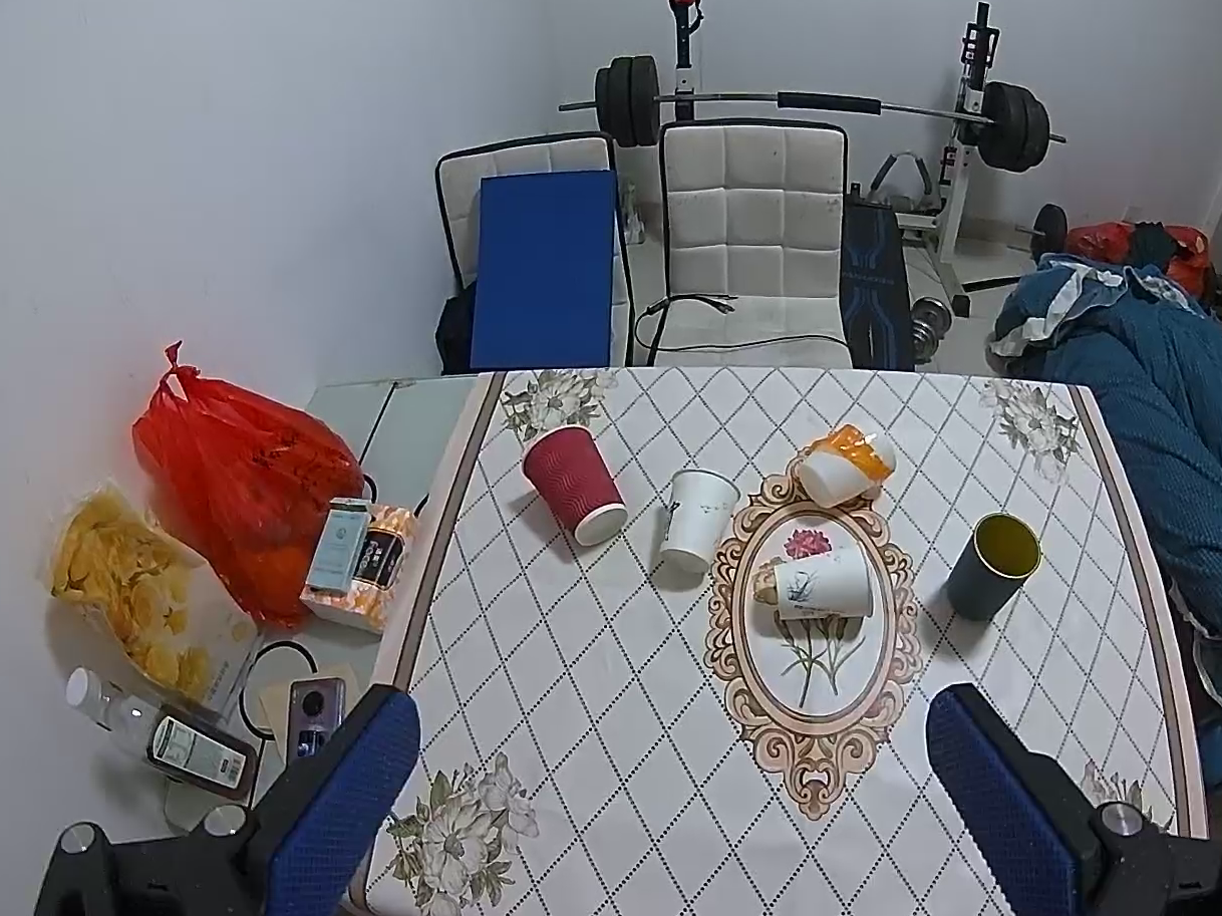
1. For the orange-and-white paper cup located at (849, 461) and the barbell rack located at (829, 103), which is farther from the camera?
Comparing the orange-and-white paper cup located at (849, 461) with the barbell rack located at (829, 103), the object at greater depth is the barbell rack.
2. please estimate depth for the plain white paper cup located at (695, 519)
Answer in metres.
The plain white paper cup located at (695, 519) has a depth from the camera of 0.601 m.
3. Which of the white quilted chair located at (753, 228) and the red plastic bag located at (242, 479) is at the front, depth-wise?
Of the white quilted chair located at (753, 228) and the red plastic bag located at (242, 479), the one in front from the camera's view is the red plastic bag.
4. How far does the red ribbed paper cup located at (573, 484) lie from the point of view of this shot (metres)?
Along the camera's viewing axis, the red ribbed paper cup located at (573, 484) is 0.624 m out.
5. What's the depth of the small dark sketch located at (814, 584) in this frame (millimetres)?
Along the camera's viewing axis, the small dark sketch located at (814, 584) is 551 mm out.
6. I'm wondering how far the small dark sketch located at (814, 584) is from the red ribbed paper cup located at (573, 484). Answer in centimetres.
The red ribbed paper cup located at (573, 484) and the small dark sketch located at (814, 584) sit about 25.9 cm from each other.
